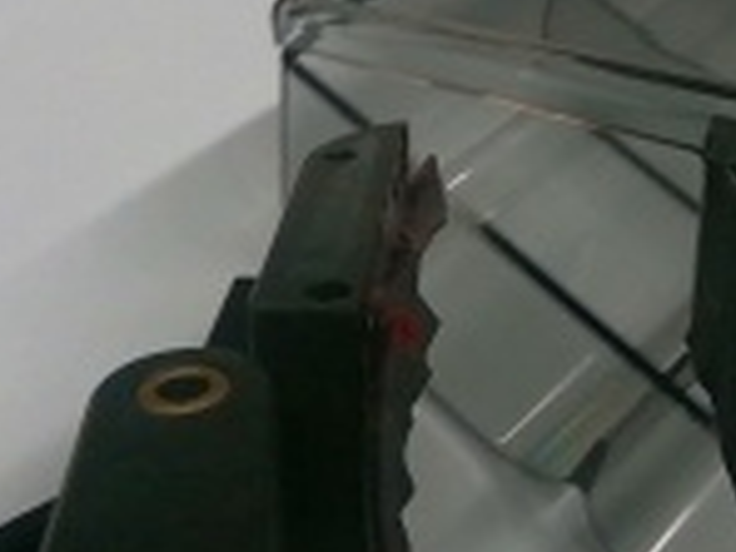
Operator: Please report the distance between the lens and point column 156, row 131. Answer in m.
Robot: Close to 0.187 meters.
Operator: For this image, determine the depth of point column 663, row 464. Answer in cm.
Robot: Depth: 15.8 centimeters.
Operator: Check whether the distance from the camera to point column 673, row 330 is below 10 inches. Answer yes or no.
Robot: Yes
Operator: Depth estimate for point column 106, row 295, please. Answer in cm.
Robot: Point column 106, row 295 sits about 16.9 centimeters away.
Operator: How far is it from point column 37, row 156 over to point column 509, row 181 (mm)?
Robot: Close to 79 millimeters.
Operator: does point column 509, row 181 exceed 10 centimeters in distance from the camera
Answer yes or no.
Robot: Yes
